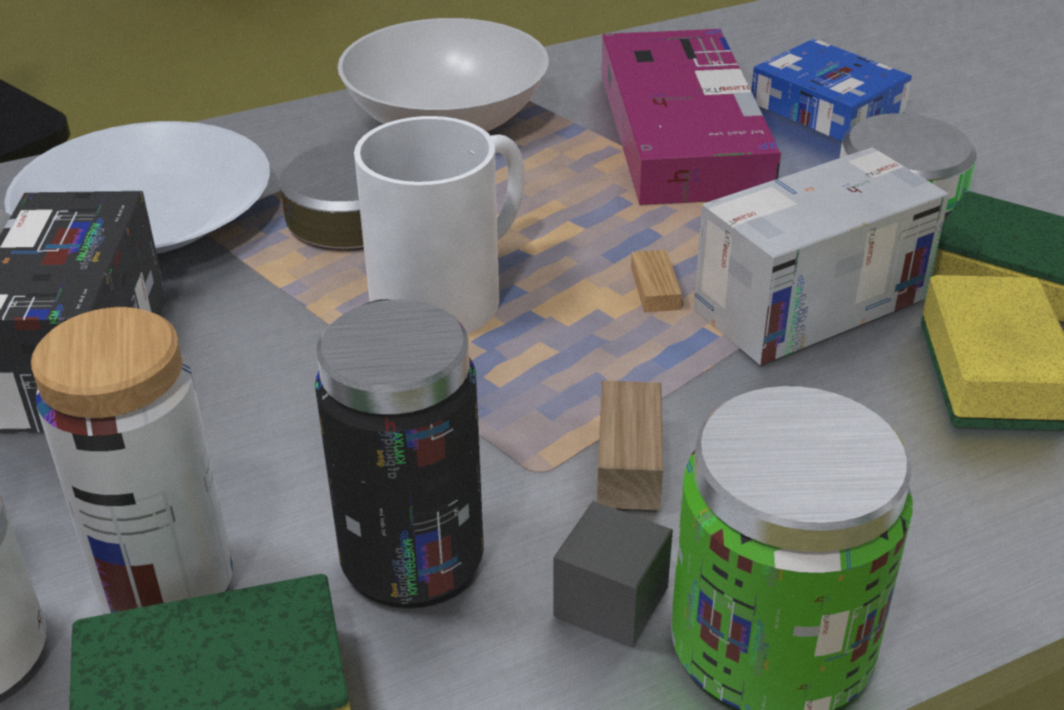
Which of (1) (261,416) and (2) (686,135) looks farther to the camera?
(2) (686,135)

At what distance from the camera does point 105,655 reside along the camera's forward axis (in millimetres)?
515

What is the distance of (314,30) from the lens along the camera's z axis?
9.367 ft

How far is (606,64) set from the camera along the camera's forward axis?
96.5cm

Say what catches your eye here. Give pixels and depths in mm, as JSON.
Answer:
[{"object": "box", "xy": [686, 116], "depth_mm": 871}]

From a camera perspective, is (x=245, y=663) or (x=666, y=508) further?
(x=666, y=508)

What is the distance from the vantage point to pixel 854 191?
0.720 metres

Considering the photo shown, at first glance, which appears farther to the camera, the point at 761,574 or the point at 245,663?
the point at 245,663

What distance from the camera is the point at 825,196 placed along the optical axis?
2.351 feet

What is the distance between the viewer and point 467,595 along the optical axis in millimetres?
586

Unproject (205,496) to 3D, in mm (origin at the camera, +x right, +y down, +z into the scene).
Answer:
(-137, 60, 547)

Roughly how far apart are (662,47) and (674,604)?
1.734ft

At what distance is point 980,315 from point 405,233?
1.016 feet

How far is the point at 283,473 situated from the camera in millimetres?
650

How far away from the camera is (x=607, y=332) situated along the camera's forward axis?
2.425ft

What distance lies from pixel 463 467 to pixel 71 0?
279.8 cm

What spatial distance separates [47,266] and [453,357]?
0.874 ft

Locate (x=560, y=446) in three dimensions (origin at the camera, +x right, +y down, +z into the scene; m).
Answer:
(0.015, 0.047, 0.663)
